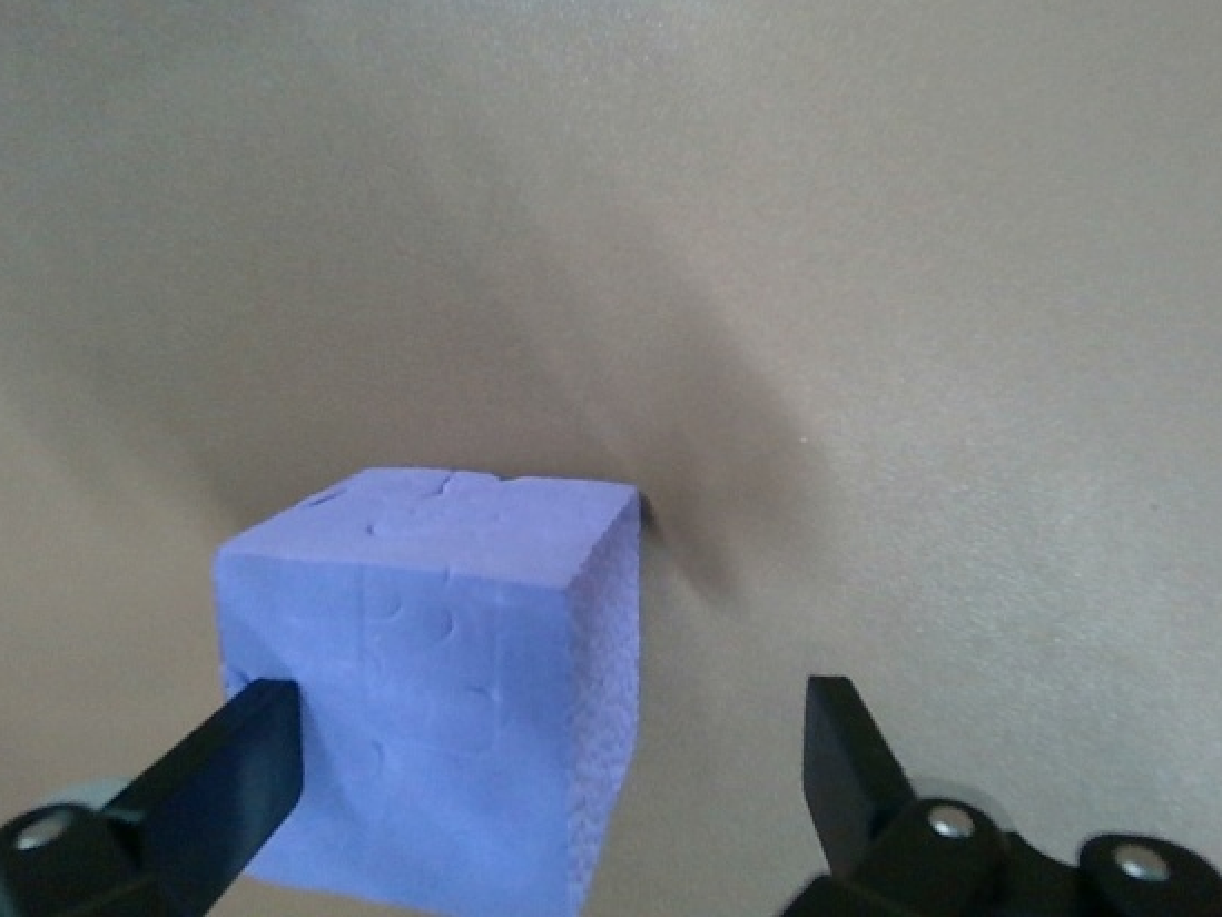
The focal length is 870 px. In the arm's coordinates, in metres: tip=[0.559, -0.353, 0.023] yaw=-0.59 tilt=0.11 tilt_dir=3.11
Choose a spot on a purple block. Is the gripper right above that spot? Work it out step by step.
Purple block: at (435, 695)
Going straight down, the gripper lands at: (553, 718)
Offset right in the image ~ -0.014 m
Offset up in the image ~ 0.018 m
Image right, in the arm's axes = (cos(yaw), sin(yaw)) = (cos(-0.59), sin(-0.59)) = (0.831, -0.556)
Image up, in the arm's axes = (-sin(yaw), cos(yaw)) = (0.556, 0.831)
Move = offset right * image right + offset up * image up = -0.014 * (0.831, -0.556) + 0.018 * (0.556, 0.831) = (-0.002, 0.023) m
New position = tip + move = (0.559, -0.353) + (-0.002, 0.023) = (0.557, -0.330) m
Distance to move = sqrt((-0.002)**2 + 0.023**2) = 0.023 m
Lined up (within 0.02 m)? 0.023 >= 0.02, so no
